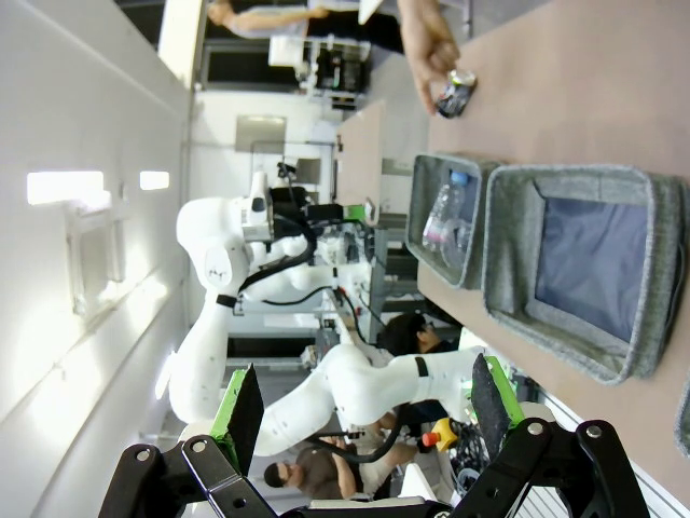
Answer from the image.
1. What depth does the camera see the crushed black can at 456,94 at?
0.741 meters
2. Camera-to-spot at pixel 54,343 range?
1.873 meters
3. How far off is the crushed black can at 456,94 from the spot at pixel 367,58?
4.422 meters
4. Nearer to camera: the spot at pixel 537,106, or the spot at pixel 147,261?
the spot at pixel 537,106
5. Need depth of the spot at pixel 238,227 from the camera.
0.678 meters
6. How far does the camera sit from the spot at pixel 367,58?
4.513 meters
7. Could you estimate how far the spot at pixel 496,442 is from the camera?
0.107 meters
8. Can you estimate how far the spot at pixel 54,343 is from the spot at pixel 537,106?
2.532 meters
